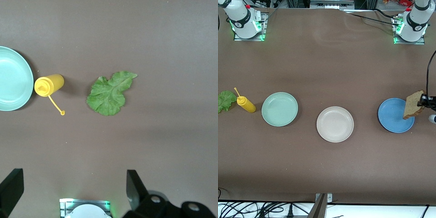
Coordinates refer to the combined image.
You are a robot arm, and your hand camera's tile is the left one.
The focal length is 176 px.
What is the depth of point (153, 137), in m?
0.587
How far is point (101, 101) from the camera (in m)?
0.552
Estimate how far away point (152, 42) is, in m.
0.507
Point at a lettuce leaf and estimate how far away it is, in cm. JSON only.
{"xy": [109, 93], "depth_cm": 54.3}
